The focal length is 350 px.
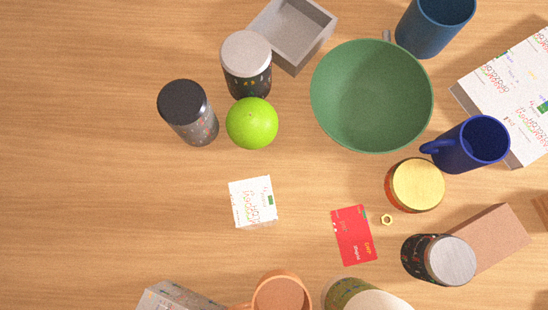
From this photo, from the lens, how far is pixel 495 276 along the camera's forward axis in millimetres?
523

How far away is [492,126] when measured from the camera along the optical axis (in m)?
0.499

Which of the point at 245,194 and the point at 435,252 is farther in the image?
the point at 435,252

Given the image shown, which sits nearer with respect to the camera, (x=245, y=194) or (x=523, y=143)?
(x=245, y=194)

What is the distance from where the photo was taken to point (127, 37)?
0.607 meters

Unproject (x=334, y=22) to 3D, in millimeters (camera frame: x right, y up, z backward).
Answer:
(99, 219, -571)

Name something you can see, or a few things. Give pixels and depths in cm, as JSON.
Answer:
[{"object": "can", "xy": [415, 185], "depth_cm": 51.7}, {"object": "jar", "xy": [439, 259], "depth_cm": 43.5}, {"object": "card", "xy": [353, 235], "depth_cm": 53.4}, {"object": "box", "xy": [492, 235], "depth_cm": 50.6}]

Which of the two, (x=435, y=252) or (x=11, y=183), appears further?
(x=11, y=183)

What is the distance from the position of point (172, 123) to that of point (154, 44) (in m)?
0.231

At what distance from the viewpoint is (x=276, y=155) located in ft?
1.844

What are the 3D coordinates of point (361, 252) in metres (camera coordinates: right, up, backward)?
(0.133, -0.149, -0.528)

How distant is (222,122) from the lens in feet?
1.883

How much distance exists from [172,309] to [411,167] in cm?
38.5

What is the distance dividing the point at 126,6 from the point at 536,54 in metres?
0.705

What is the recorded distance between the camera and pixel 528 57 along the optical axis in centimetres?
57.0

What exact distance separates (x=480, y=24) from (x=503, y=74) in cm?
11.7

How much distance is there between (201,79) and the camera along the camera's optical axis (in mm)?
591

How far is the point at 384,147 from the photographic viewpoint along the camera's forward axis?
0.528m
